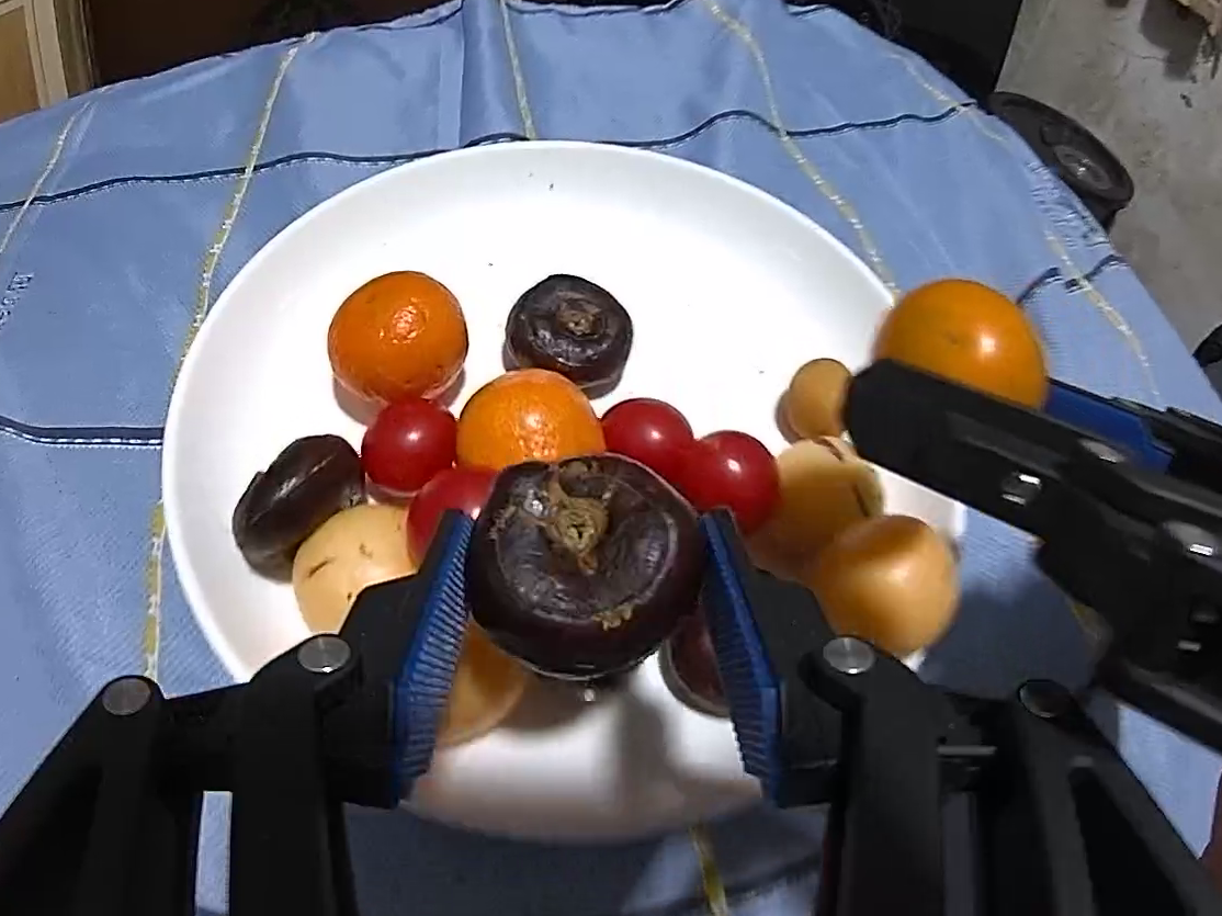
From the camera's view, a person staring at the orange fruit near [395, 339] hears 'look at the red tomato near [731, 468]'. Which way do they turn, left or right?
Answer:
right
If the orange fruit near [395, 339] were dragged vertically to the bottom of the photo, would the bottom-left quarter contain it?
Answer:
yes
